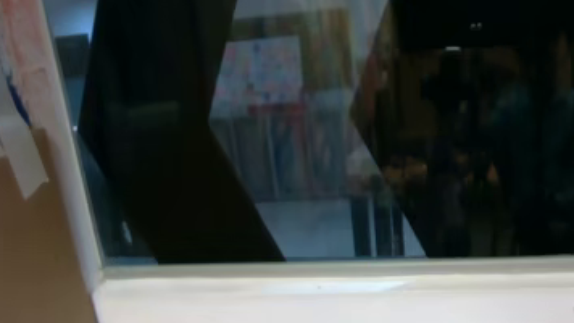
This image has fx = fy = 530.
Check whether the distance from the camera to pixel (x=407, y=223) exceeds 130 cm. Answer yes or no.
Answer:
no
depth from camera for pixel (x=329, y=255)
(Unit: centimeters)
Answer:
I'd say 73.9 cm.
Judging from the image, how far is pixel (x=386, y=318) from pixel (x=407, y=223), in centimeters?
Answer:
That's roughly 13.4 cm.
